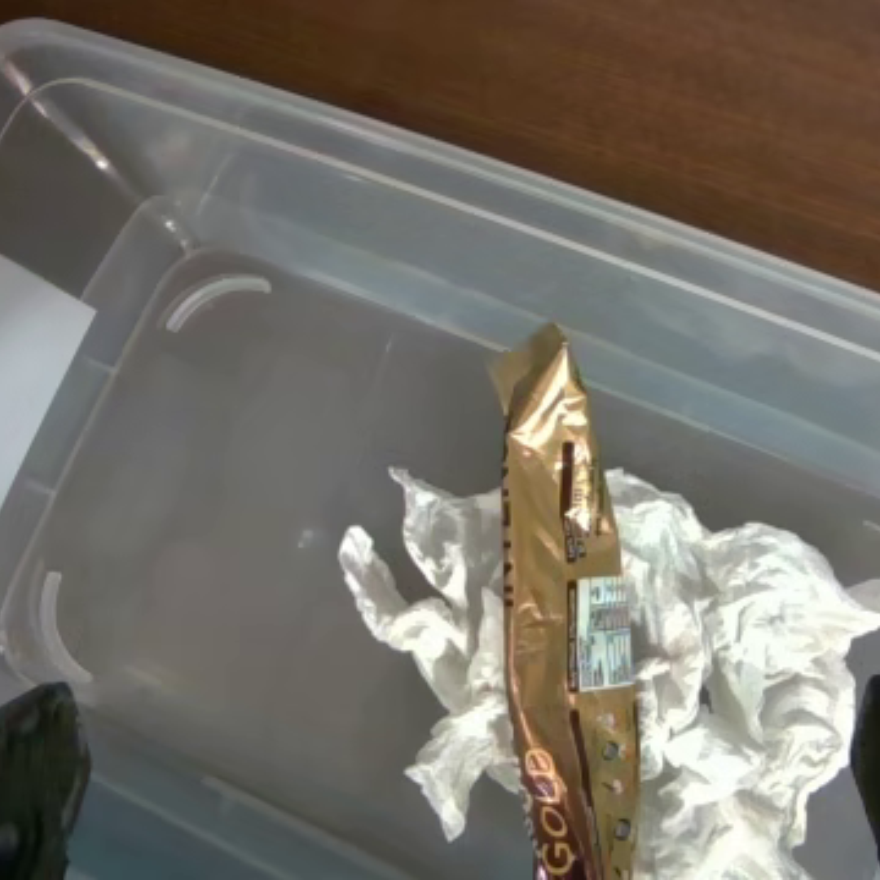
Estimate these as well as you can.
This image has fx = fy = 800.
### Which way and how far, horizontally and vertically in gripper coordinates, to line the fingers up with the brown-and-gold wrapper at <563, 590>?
24 millimetres right and 56 millimetres down

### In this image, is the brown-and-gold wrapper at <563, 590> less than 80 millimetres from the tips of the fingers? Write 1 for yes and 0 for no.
0

